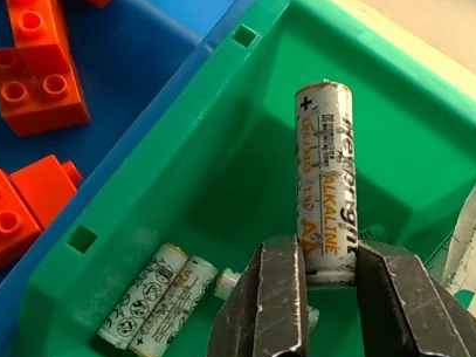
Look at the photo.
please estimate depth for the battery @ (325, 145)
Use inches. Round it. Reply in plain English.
From where the picture was taken, the battery @ (325, 145) is about 5 in away.
